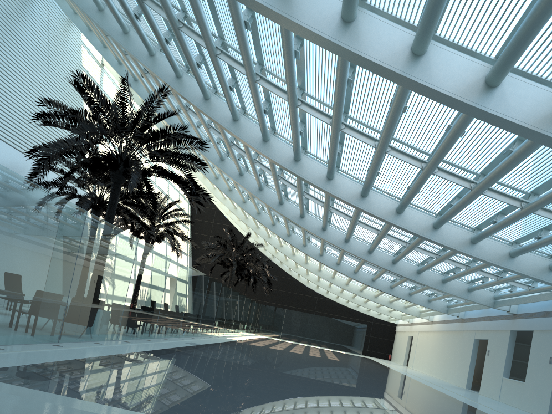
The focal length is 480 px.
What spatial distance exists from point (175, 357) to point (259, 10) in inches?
300

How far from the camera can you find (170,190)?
3870 cm

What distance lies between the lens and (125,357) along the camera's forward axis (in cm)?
923

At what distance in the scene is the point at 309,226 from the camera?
60.1 ft

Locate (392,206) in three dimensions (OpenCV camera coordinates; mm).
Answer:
(2856, 2, 12106)

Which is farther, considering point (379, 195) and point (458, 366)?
point (458, 366)

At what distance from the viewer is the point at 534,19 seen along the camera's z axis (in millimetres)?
4951

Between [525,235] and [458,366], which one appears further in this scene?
[458,366]

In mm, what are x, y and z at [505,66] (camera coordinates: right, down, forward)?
(2518, -1507, 5695)

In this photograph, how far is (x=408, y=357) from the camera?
40.1 m

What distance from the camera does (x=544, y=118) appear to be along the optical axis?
19.6 ft

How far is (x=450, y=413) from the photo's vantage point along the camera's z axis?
33.7 ft

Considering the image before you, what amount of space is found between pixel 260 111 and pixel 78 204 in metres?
9.40

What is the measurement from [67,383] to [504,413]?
38.2ft

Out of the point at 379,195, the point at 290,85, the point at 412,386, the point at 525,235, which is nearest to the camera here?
the point at 290,85

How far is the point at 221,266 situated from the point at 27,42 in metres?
26.2

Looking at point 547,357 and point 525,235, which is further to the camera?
point 547,357

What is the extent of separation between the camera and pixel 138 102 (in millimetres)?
26919

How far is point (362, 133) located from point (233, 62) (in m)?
2.90

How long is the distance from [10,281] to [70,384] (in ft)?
8.68

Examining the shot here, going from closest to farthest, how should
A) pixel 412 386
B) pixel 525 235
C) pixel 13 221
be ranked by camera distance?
pixel 13 221 → pixel 525 235 → pixel 412 386

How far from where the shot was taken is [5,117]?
18.2 metres

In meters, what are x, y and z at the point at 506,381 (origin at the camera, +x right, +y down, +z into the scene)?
(8.20, 6.13, 16.37)
